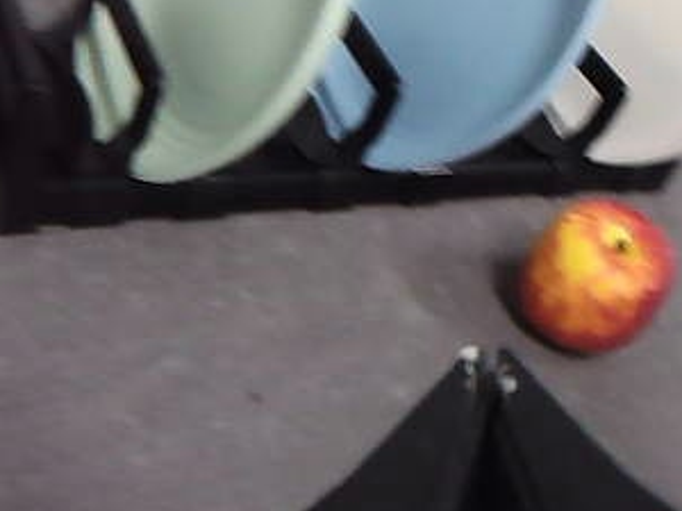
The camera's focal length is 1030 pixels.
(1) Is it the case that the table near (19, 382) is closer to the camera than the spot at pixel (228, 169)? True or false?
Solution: True.
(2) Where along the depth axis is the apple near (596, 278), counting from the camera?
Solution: 46.4 cm.
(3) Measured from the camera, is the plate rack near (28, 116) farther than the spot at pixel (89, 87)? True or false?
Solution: False.
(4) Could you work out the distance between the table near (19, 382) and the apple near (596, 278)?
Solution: 24.3 cm.
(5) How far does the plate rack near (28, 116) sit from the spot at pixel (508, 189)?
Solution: 26.6 cm.
